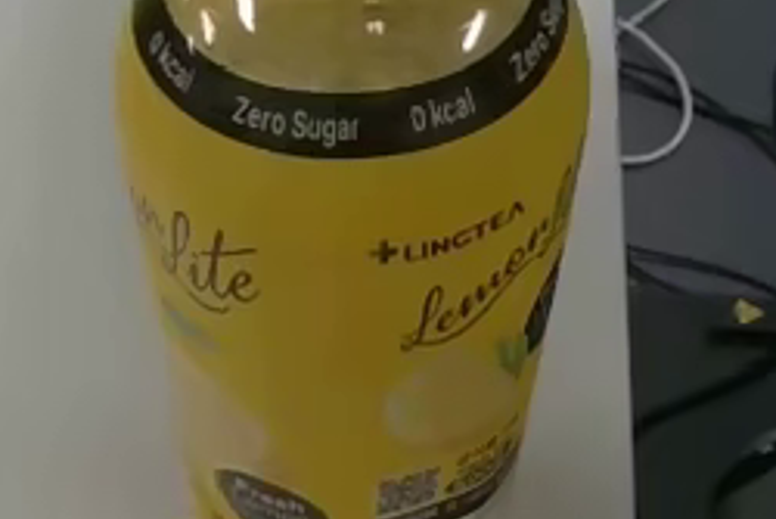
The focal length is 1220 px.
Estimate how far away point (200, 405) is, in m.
0.18
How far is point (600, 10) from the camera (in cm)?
40.4
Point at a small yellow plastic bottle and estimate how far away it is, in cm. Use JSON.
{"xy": [352, 138], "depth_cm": 13.5}
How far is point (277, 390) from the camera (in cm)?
16.6
